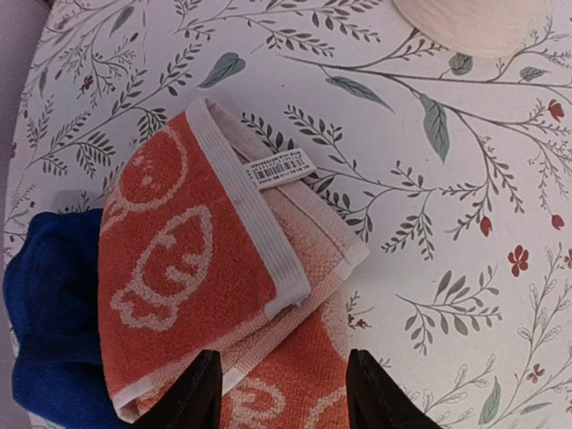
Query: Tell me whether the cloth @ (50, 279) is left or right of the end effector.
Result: left
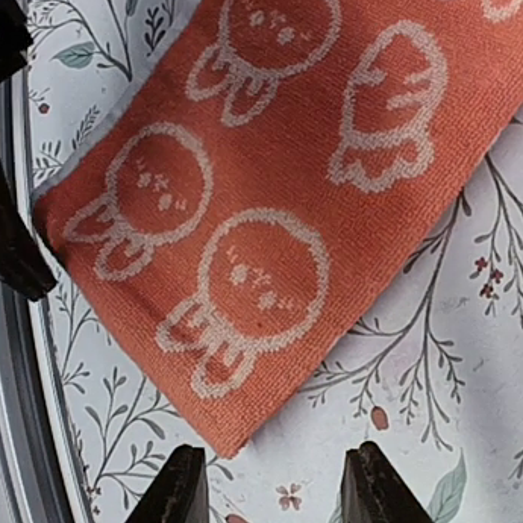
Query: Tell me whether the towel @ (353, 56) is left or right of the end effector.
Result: right
